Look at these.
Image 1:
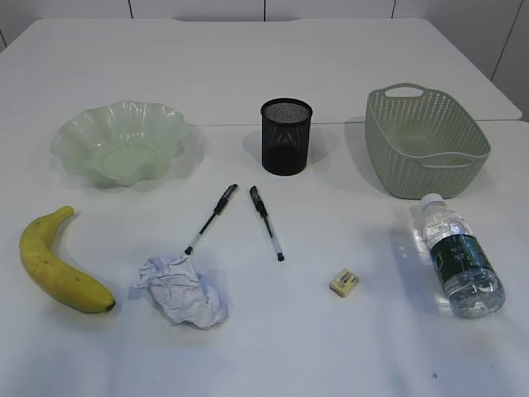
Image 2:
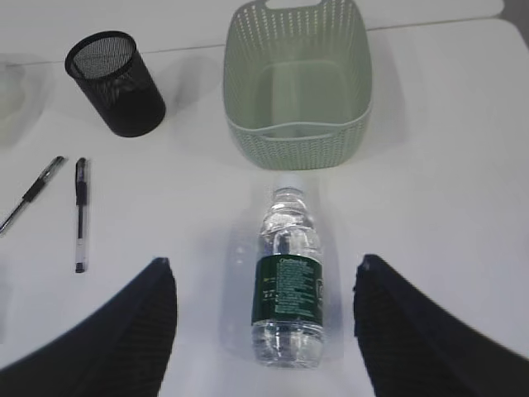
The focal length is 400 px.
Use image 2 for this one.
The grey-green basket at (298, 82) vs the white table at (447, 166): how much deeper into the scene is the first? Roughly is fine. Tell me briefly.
by 4 in
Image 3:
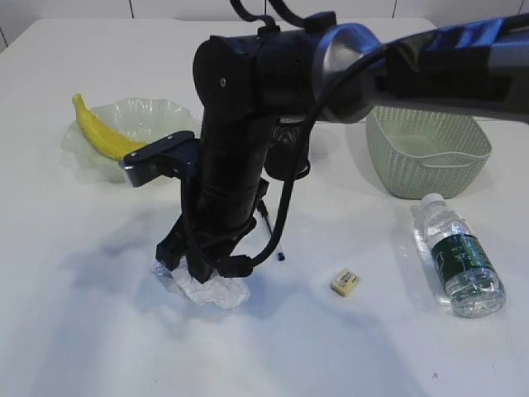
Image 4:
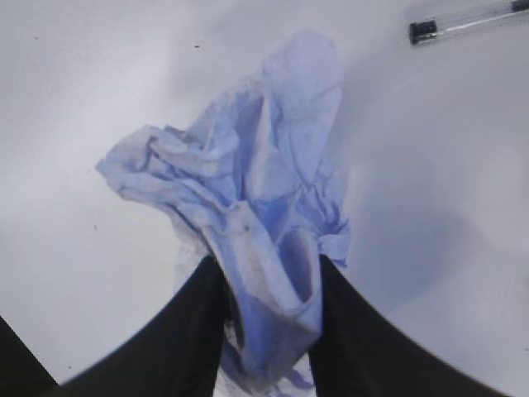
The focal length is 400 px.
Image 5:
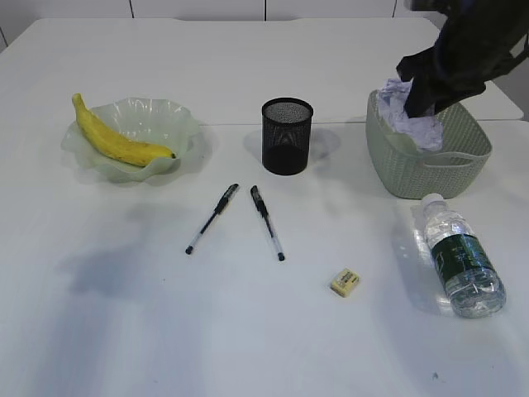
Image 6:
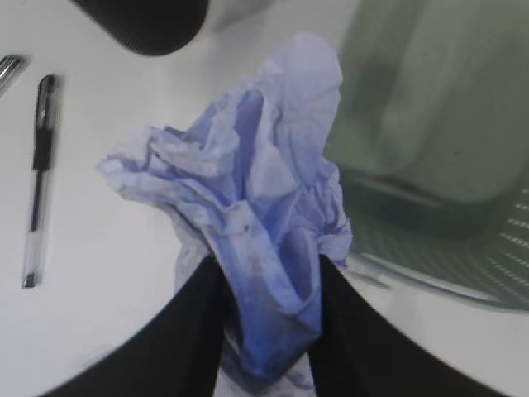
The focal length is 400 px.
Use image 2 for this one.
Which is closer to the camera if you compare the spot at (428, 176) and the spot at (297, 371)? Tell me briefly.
I'd say the spot at (297, 371).
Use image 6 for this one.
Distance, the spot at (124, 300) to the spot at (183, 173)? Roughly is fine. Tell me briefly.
I get 9 in.
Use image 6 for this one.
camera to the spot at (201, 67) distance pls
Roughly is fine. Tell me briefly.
I'd say 12 in.
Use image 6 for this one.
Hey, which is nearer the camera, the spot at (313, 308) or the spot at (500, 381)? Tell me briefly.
The spot at (313, 308) is the nearer one.
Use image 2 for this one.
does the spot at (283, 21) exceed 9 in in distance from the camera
yes
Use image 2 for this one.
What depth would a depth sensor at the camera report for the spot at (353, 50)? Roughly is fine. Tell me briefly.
Its depth is about 19 in.
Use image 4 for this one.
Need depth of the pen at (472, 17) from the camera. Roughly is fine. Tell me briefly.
Roughly 6 in from the viewpoint.
